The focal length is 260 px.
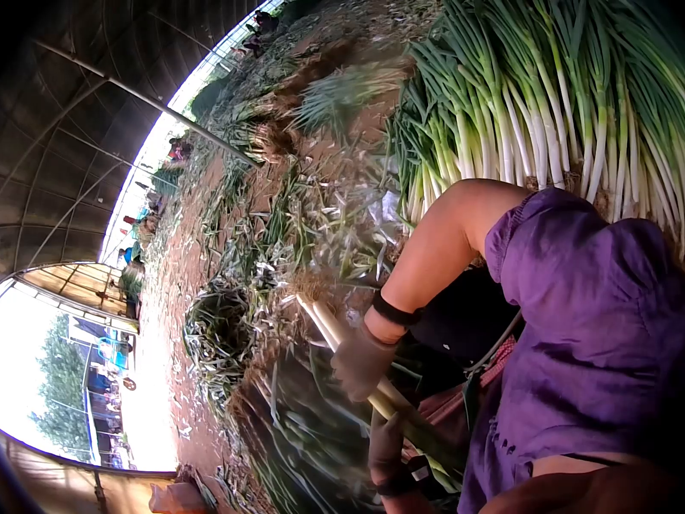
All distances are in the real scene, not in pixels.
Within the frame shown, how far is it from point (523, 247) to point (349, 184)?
157.4 cm

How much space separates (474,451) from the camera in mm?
287

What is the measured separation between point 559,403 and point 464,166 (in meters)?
0.794

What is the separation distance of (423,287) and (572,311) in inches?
7.72

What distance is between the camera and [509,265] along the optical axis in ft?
0.621

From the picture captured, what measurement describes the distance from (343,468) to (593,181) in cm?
105.9

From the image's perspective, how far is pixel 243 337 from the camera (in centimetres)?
191.7

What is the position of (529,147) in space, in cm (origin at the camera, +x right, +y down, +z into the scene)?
(53.0, -31.9, 56.8)

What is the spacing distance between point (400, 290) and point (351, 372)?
0.159 m

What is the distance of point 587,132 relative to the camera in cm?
42.2

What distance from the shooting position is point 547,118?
47.6cm

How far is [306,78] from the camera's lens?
2.486 m

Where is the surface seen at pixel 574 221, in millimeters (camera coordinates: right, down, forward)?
(168, -27, 135)

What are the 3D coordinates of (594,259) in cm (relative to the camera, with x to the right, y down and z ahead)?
(15.3, 0.1, 10.6)

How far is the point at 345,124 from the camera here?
199.0cm

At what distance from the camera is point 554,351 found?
0.547 ft

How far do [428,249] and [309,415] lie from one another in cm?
67.6

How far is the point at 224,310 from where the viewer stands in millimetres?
2106
